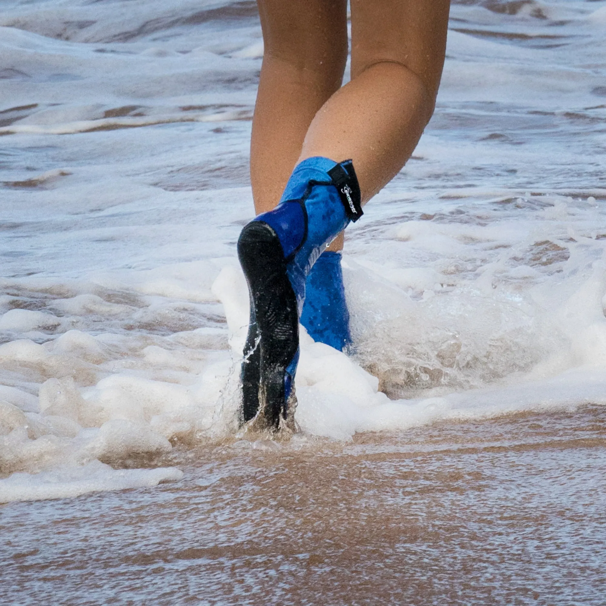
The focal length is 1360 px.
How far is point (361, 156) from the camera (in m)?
1.704
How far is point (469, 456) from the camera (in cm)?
154.5
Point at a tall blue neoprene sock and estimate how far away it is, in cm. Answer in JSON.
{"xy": [287, 274], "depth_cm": 159.3}
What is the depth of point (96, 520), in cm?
140.4
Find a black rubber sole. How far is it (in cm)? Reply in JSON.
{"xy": [266, 324], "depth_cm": 159.6}
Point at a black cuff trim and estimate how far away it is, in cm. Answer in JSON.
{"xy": [347, 188], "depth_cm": 167.3}
